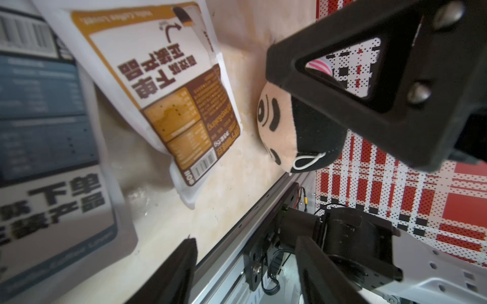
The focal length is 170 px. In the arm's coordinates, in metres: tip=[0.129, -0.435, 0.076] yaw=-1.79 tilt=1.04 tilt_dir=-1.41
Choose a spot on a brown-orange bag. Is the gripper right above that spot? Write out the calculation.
Brown-orange bag: at (168, 87)
Going straight down, the gripper lands at: (172, 214)
Gap right in the picture ≈ -0.013 m
Gap up in the picture ≈ 0.083 m
Picture right, in the arm's axes = (cos(yaw), sin(yaw)) = (cos(-1.79), sin(-1.79)) = (-0.217, -0.976)
Picture up, in the arm's axes = (-sin(yaw), cos(yaw)) = (0.976, -0.217)
Move = gap right × picture right + gap up × picture up = -0.013 × (-0.217, -0.976) + 0.083 × (0.976, -0.217) = (0.084, -0.005) m
Goal = tip + move = (0.129, -0.435) + (0.084, -0.005) = (0.213, -0.440) m
Length of the move = √(0.084² + (-0.005)²) = 0.084 m
Lined up (within 0.02 m)? 0.084 ≥ 0.02, so no
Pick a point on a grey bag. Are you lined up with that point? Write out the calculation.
Grey bag: at (48, 131)
Going straight down, the gripper lands at: (172, 214)
Gap right in the picture ≈ -0.059 m
Gap up in the picture ≈ 0.061 m
Picture right, in the arm's axes = (cos(yaw), sin(yaw)) = (cos(-1.79), sin(-1.79)) = (-0.217, -0.976)
Picture up, in the arm's axes = (-sin(yaw), cos(yaw)) = (0.976, -0.217)
Move = gap right × picture right + gap up × picture up = -0.059 × (-0.217, -0.976) + 0.061 × (0.976, -0.217) = (0.072, 0.044) m
Goal = tip + move = (0.129, -0.435) + (0.072, 0.044) = (0.201, -0.391) m
Length of the move = √(0.072² + 0.044²) = 0.084 m
Lined up (within 0.02 m)? 0.084 ≥ 0.02, so no
